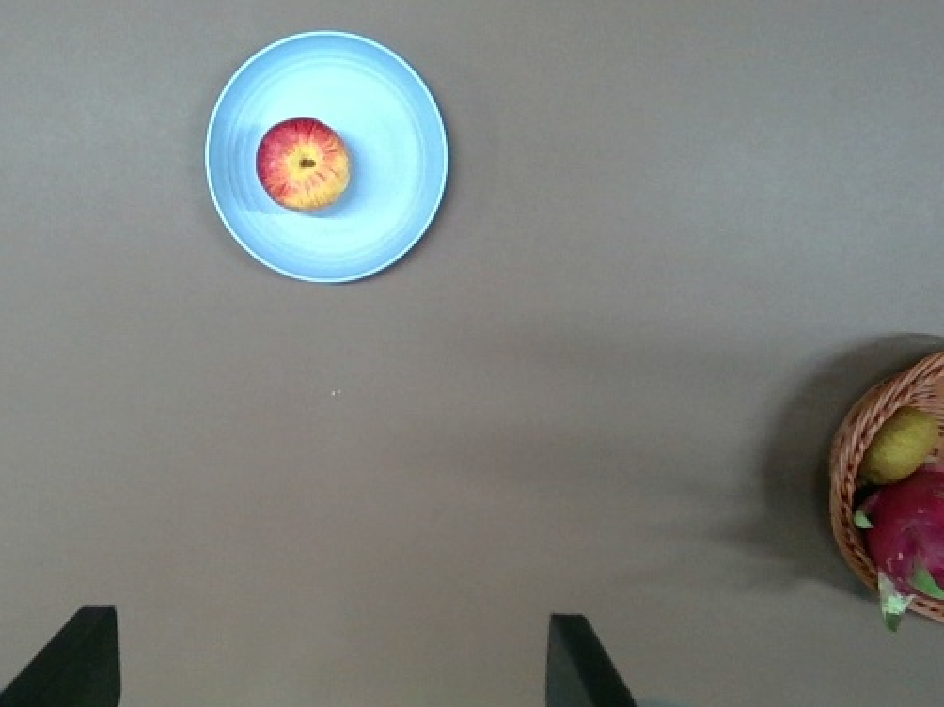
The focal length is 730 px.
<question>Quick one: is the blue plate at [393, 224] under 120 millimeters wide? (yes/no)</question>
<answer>No</answer>
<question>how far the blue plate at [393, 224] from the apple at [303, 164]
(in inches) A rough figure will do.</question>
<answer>4 inches</answer>
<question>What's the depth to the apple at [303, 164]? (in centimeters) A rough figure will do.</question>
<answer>56 centimeters</answer>
